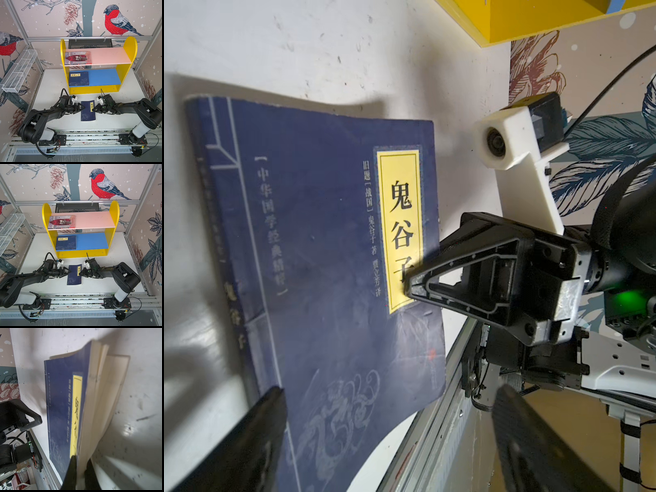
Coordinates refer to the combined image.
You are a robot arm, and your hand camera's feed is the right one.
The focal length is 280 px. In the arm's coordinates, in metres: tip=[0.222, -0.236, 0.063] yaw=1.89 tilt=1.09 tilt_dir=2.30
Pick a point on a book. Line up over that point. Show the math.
Book: at (329, 255)
Spot straight below the gripper: (292, 364)
Error right in the image: about 0.020 m
Error up in the image: about 0.041 m
Image right, in the arm's axes = (cos(yaw), sin(yaw)) = (cos(1.89), sin(1.89)) = (-0.314, 0.949)
Image up, in the arm's axes = (-sin(yaw), cos(yaw)) = (-0.949, -0.314)
Move = error right * image right + error up * image up = 0.020 * (-0.314, 0.949) + 0.041 * (-0.949, -0.314) = (-0.045, 0.006) m
Target = tip + move = (0.222, -0.236) + (-0.045, 0.006) = (0.177, -0.230) m
Length of the move = sqrt((-0.045)^2 + 0.006^2) = 0.045 m
Already lined up (within 0.02 m)? 0.045 >= 0.02, so no
